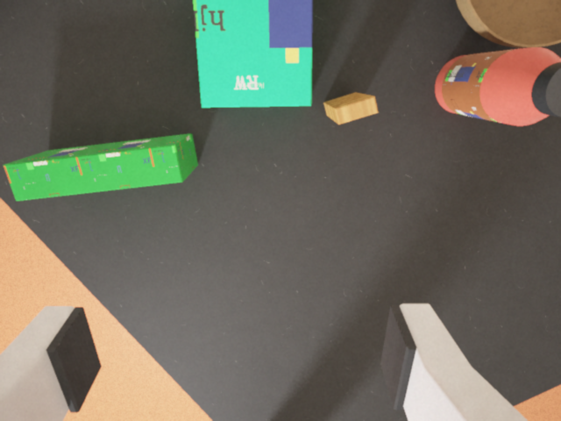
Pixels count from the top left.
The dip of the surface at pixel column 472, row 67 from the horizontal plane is 90°.
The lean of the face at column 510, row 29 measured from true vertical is 90°.
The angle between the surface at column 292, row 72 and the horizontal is 0°.
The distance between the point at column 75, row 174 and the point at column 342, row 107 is 8.3 inches.
